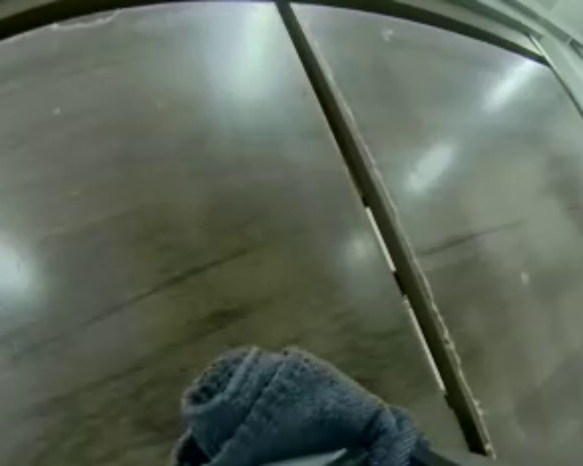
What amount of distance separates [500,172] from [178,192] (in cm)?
19.4

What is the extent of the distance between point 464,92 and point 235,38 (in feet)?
0.541

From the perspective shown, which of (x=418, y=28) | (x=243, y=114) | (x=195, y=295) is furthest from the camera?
(x=418, y=28)

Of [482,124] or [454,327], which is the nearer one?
[454,327]

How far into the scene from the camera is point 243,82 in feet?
0.530

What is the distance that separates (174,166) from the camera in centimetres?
13.4

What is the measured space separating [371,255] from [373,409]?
6.7cm

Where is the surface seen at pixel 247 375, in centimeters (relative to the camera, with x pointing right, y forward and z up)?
(-1.7, 9.6, -4.7)

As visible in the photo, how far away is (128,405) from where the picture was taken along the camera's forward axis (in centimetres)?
9.3

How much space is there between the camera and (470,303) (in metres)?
0.128

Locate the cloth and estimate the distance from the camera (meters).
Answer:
(321, 427), 0.088 meters

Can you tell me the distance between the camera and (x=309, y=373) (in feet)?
0.313

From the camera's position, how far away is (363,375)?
0.109 m

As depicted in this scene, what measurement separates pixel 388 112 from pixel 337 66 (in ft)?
0.143

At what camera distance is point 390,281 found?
0.127 metres

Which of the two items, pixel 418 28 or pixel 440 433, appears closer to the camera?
pixel 440 433

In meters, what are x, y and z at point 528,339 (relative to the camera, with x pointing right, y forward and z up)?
(0.131, 0.125, -0.056)

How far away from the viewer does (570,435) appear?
0.101 meters
